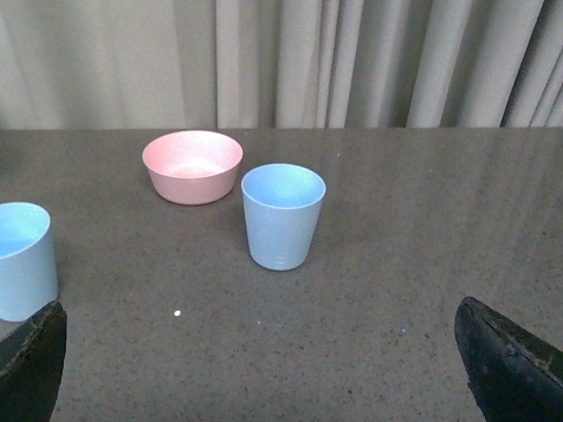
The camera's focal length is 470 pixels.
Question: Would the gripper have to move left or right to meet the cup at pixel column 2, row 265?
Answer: left

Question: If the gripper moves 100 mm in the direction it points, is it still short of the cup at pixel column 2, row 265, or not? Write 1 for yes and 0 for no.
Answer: 1

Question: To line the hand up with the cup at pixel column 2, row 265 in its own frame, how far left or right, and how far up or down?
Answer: 176 mm left, then 150 mm down

